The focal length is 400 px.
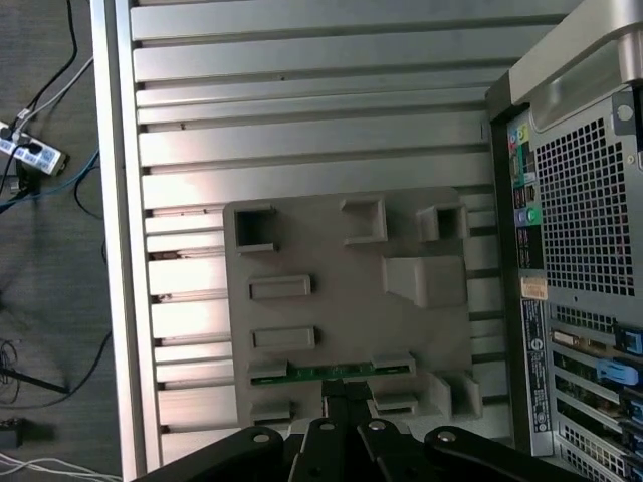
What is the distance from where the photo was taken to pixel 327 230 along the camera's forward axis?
36.2 cm

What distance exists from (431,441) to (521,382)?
30.0 cm

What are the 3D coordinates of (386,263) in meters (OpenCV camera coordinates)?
(0.060, 0.015, 0.359)

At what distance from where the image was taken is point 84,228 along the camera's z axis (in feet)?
3.860

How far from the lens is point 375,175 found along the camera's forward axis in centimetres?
37.1

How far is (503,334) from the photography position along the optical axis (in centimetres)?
36.8

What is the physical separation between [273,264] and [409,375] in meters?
0.152

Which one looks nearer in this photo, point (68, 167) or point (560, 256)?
point (560, 256)

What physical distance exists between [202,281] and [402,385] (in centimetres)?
20.5

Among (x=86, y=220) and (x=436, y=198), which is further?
(x=86, y=220)

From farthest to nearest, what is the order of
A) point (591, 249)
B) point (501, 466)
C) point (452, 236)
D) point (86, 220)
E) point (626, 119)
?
1. point (86, 220)
2. point (452, 236)
3. point (591, 249)
4. point (626, 119)
5. point (501, 466)

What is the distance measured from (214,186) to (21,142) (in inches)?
44.20

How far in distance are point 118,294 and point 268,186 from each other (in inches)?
6.69

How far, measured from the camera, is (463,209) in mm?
329

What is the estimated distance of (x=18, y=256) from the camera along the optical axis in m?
1.169

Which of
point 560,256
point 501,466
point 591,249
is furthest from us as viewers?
point 560,256

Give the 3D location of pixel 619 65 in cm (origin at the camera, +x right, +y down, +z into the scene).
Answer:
(17.1, -10.3, 22.5)

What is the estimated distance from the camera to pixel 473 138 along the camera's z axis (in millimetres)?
374

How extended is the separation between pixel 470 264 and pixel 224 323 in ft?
0.772

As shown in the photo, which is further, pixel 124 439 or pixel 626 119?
pixel 124 439

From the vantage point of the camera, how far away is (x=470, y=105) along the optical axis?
375 mm

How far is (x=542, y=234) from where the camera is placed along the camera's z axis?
0.317 meters

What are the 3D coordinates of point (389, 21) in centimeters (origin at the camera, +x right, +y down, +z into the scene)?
(6.6, -21.3, 37.3)
